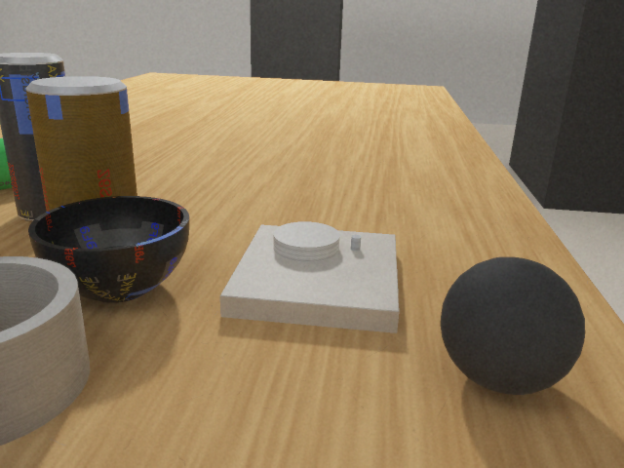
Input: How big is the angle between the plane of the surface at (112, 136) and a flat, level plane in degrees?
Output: 90
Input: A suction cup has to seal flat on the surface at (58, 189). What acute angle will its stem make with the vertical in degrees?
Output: 90
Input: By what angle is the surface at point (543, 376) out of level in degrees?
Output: 77
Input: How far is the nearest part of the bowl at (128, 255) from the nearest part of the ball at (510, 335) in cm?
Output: 15.9
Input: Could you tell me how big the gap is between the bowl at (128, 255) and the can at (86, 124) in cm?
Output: 1.0
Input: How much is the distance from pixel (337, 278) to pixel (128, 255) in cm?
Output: 12.9
